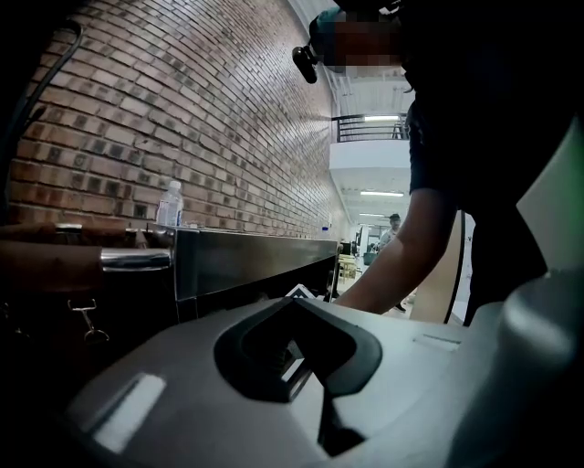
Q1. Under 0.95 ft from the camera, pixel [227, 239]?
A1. yep

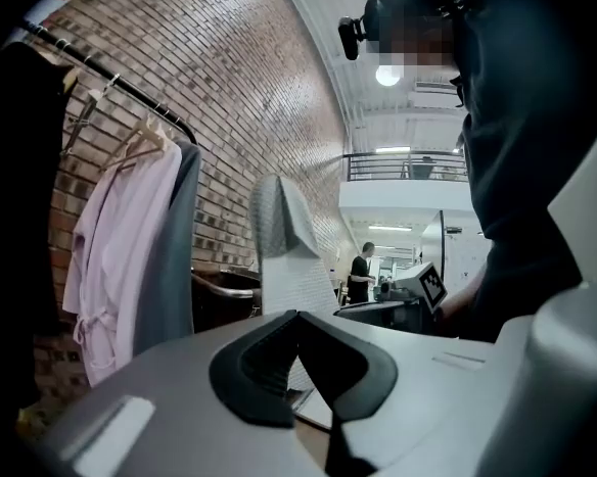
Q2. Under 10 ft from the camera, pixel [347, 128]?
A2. nope

